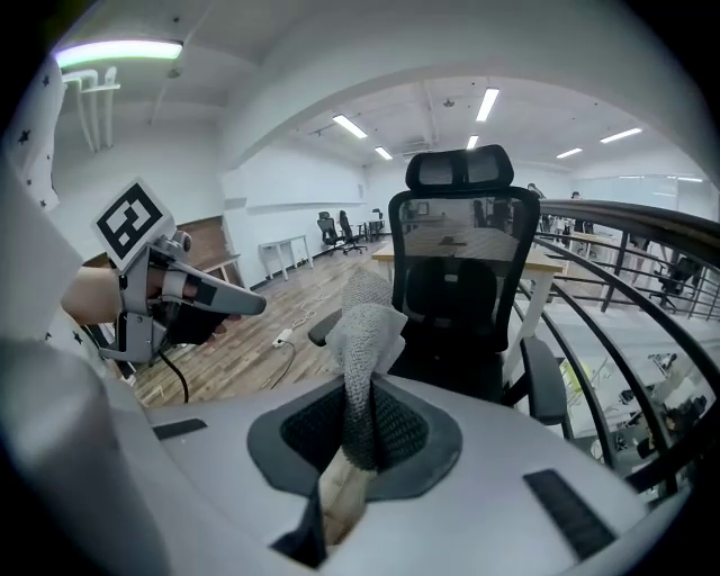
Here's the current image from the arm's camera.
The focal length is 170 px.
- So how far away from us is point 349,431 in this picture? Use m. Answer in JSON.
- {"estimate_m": 0.088}
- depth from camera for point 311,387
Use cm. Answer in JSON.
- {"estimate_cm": 8.1}
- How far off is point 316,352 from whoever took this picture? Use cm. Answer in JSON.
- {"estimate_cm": 125.6}
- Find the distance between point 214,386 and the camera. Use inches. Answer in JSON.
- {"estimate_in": 37.4}
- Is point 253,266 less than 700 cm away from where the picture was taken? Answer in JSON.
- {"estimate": true}
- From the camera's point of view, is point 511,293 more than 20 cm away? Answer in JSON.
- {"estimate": true}
